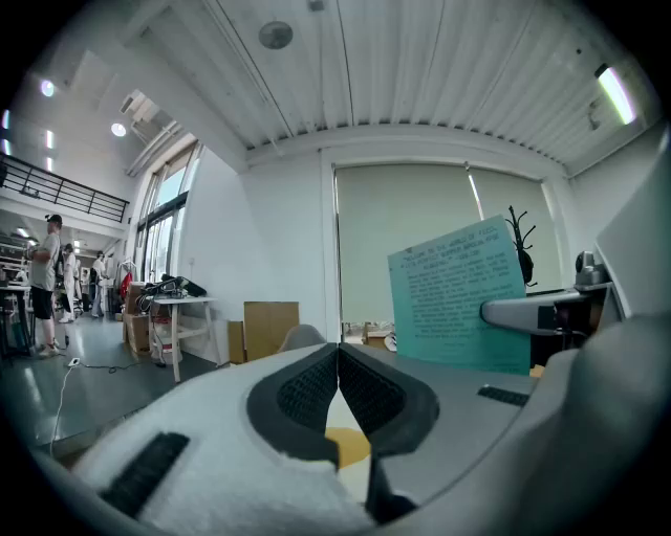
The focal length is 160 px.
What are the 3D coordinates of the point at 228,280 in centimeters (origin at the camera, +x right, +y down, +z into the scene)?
(-127.6, 13.6, 162.1)

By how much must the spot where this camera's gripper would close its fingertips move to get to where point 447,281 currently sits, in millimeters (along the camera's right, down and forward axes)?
(117, -39, 50)

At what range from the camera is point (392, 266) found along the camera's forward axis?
214 millimetres

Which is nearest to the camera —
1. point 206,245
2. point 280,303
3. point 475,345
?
point 475,345

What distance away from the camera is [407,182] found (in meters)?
1.62

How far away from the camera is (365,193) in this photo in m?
1.68

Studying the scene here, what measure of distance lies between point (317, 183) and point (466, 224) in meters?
1.75

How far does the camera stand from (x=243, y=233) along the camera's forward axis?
163.8 cm

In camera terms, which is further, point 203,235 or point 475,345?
point 203,235

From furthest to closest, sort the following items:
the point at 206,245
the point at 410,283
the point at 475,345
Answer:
the point at 206,245 > the point at 410,283 > the point at 475,345

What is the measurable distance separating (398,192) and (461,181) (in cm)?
89.2

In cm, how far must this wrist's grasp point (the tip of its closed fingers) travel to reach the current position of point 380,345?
123.0

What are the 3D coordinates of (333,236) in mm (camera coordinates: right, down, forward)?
(-36, -318, 1523)

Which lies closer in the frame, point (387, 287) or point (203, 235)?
point (387, 287)

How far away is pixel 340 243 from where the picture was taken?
1669 mm

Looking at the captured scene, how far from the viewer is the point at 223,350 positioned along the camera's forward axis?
1.41 meters

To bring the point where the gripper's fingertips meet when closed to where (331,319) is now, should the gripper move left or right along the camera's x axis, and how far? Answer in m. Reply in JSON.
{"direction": "left", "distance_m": 0.061}

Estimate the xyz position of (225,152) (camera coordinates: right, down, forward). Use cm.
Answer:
(-129.0, -134.6, 134.8)

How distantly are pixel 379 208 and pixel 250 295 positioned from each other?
1.69 metres

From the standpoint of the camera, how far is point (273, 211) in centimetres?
160.8

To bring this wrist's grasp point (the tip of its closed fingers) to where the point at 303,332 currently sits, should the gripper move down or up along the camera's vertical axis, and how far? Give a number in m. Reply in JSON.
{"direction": "down", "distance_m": 0.545}

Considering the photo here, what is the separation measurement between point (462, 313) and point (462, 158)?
95.34 inches

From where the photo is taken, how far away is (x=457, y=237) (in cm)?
15.7

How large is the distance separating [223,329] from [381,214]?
7.080 ft

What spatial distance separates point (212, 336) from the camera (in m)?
1.30

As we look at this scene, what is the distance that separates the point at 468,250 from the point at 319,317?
1.42 metres

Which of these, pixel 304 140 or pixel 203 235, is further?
pixel 203 235
